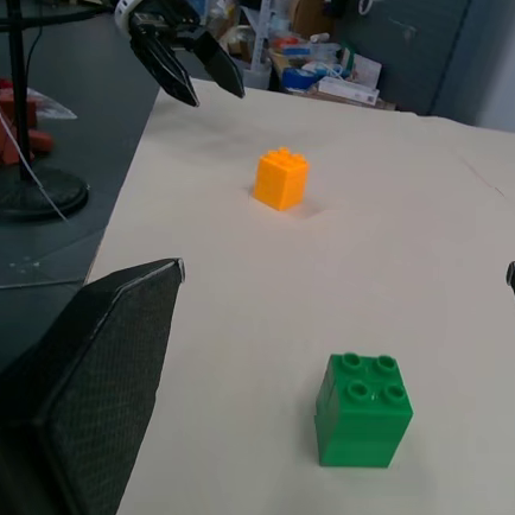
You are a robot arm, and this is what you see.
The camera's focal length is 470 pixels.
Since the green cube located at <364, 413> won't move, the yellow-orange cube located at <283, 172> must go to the right in the image to meet it.
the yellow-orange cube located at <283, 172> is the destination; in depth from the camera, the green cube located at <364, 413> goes farther
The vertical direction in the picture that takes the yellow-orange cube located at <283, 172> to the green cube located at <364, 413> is down.
